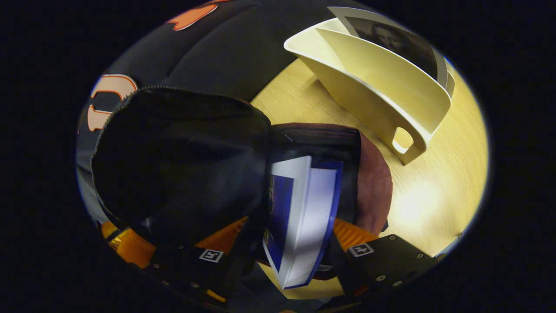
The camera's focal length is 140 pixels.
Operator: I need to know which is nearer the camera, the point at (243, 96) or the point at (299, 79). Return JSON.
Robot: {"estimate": "point at (299, 79)"}
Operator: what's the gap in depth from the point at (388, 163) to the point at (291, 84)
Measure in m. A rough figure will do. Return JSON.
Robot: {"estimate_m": 0.16}
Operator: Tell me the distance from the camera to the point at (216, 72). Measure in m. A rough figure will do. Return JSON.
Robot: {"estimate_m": 0.27}
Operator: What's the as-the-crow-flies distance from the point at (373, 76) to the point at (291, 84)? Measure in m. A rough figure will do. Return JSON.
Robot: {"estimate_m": 0.24}
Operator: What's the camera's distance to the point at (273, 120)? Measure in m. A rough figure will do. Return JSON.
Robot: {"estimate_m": 0.38}
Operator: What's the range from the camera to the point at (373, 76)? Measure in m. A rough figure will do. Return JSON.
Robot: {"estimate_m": 0.19}
